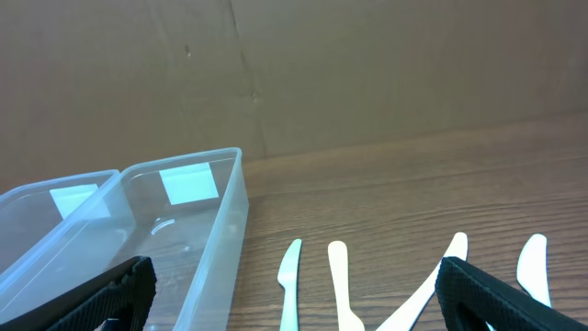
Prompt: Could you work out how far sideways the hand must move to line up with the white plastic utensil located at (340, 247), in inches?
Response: That's 2.3in to the right.

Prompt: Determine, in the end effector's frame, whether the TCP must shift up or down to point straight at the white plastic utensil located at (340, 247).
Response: It's down.

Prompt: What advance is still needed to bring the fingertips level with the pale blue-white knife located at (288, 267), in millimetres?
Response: 196mm ahead.

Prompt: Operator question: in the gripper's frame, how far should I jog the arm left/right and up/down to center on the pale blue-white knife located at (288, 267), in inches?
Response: The gripper should go 0.2in to the left and 7.2in down.

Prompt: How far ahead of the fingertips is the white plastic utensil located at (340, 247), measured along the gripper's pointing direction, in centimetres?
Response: Still 21.7cm.

